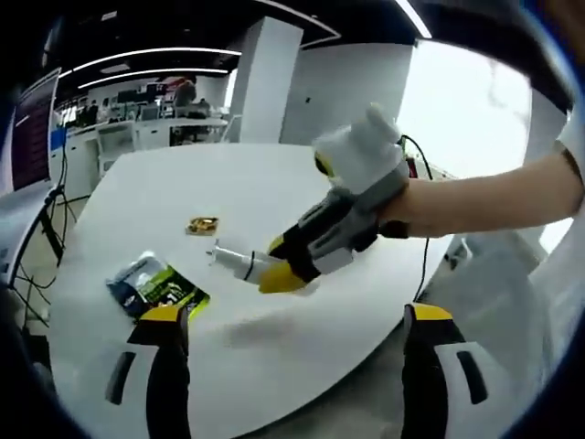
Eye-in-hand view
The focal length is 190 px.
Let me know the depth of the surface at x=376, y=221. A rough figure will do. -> About 15 cm.
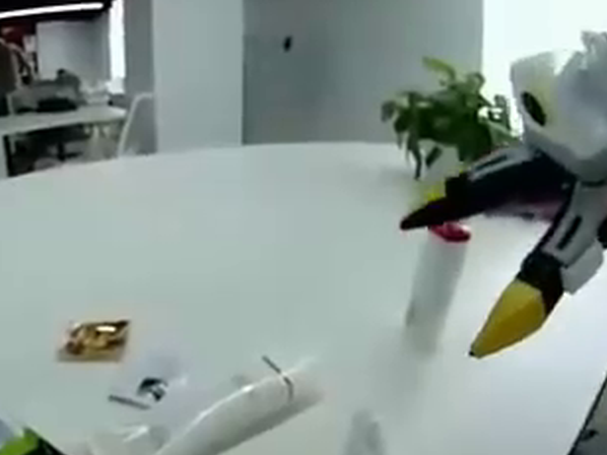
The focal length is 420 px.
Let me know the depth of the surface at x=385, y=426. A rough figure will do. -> About 32 cm.
